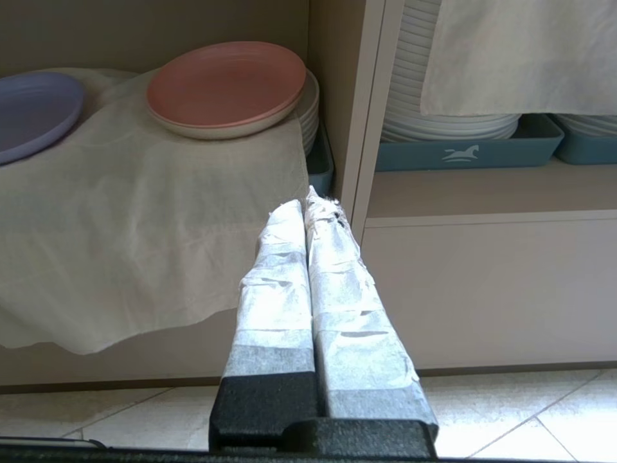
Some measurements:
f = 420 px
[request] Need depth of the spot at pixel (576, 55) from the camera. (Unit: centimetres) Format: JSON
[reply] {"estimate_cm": 45.9}
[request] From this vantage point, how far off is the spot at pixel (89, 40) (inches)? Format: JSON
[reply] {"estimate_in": 24.1}
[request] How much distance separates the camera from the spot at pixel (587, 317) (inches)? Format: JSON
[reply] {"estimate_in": 25.9}
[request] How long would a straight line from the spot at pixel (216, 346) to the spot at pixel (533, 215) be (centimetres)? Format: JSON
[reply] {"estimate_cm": 46.2}
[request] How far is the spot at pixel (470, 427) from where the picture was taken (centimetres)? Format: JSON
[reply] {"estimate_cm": 69.0}
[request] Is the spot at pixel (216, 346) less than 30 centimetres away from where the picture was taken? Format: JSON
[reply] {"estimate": false}
